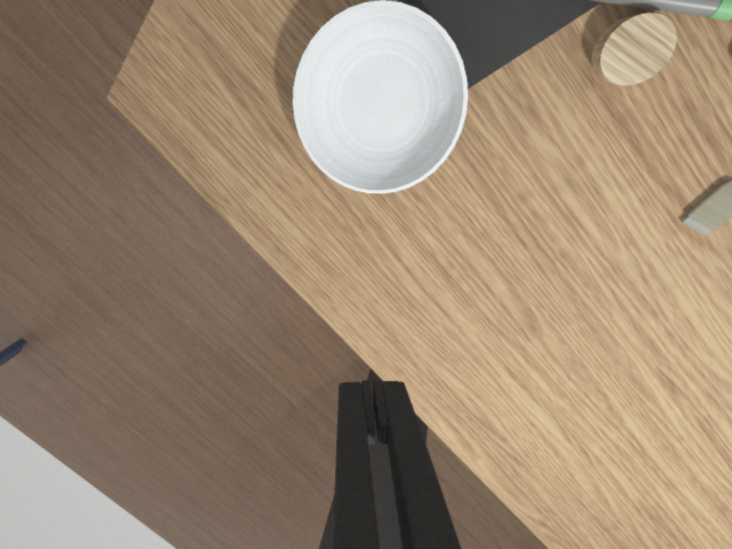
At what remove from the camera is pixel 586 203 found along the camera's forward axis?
1.209 feet

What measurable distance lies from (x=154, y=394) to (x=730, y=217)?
2.675 m

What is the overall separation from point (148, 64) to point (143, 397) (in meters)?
2.525

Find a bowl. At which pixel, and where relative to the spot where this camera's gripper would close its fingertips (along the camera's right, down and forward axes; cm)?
[380, 96], offset (1.0, -19.8, 23.8)

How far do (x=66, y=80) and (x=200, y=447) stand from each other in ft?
7.337

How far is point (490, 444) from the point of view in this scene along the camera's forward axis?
1.818 ft

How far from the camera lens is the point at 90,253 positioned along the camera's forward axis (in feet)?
5.874

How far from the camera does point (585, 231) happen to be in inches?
15.02

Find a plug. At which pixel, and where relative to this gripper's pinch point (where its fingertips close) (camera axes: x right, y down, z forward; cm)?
[717,206], offset (29.0, -9.1, 23.1)

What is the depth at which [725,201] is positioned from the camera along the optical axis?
1.116ft

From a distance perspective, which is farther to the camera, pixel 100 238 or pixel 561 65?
pixel 100 238

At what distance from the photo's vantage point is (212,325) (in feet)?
6.093

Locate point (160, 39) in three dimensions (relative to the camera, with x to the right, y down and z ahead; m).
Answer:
(-0.211, -0.239, 0.367)

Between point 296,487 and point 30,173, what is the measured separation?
2326 millimetres

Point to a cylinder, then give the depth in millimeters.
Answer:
(634, 48), 288 millimeters

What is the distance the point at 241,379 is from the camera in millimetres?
2016

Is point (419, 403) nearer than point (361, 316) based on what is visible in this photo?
No

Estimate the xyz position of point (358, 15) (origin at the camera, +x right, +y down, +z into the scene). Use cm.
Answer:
(-0.8, -20.5, 30.0)

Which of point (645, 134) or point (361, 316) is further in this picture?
point (361, 316)

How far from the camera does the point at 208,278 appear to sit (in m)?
1.706
